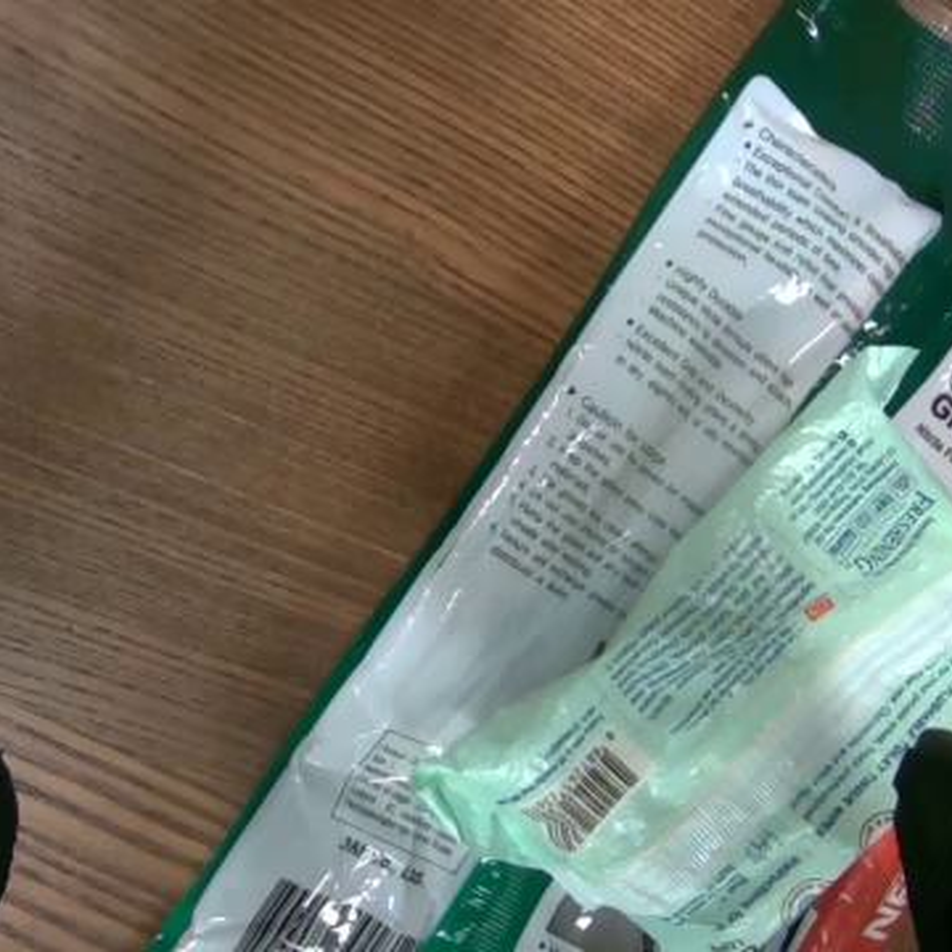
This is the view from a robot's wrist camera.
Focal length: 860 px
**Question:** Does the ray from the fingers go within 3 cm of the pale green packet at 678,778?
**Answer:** no

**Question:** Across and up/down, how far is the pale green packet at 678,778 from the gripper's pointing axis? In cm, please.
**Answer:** 4.2 cm to the right / 5.1 cm down

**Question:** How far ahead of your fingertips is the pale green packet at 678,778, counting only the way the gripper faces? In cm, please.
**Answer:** 5.1 cm

